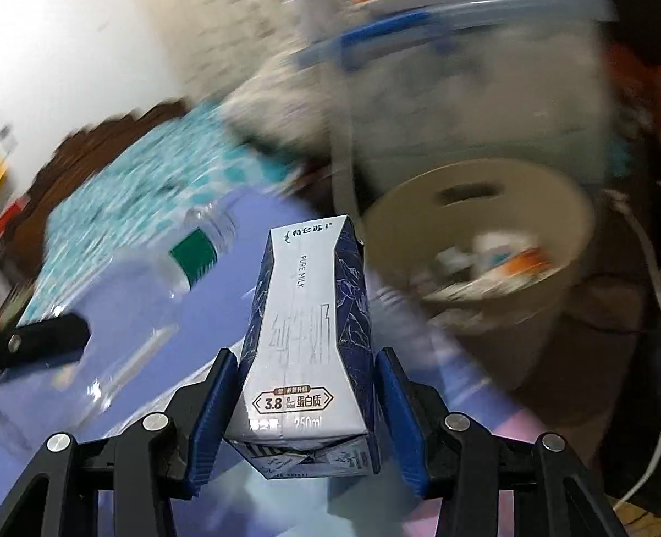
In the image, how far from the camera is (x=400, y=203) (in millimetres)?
346

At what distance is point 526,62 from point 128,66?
2.51m

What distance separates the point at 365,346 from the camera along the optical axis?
4.74 inches

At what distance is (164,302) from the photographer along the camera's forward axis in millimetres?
359

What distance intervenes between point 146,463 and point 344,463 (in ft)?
0.22

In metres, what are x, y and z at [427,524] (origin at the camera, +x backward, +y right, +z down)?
(-0.102, 0.041, 0.100)

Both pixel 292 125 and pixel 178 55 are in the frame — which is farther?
pixel 178 55

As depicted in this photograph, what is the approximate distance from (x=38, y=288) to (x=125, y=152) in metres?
1.26

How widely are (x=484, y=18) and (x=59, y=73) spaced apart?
8.350 ft

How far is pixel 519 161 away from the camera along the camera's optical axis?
1.003ft

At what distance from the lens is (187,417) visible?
0.07 metres

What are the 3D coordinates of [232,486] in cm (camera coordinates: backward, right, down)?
(-14.6, -4.9, 11.5)

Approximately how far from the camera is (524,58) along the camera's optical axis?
0.23 m

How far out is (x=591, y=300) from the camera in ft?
1.34

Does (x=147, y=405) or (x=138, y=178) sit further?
(x=138, y=178)

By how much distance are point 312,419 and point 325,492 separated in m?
0.07

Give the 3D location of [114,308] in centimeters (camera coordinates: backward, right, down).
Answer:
(-41.9, -31.3, 5.7)

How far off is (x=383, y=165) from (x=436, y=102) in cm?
16.1

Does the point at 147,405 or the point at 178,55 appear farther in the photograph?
the point at 178,55

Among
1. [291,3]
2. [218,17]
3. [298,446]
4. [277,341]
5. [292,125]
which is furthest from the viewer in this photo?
[218,17]

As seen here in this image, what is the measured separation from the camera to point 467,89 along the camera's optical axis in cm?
30.1

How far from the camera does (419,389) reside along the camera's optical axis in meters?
0.09

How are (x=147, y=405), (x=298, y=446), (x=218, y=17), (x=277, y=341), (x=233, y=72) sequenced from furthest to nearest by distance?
(x=233, y=72), (x=218, y=17), (x=147, y=405), (x=277, y=341), (x=298, y=446)
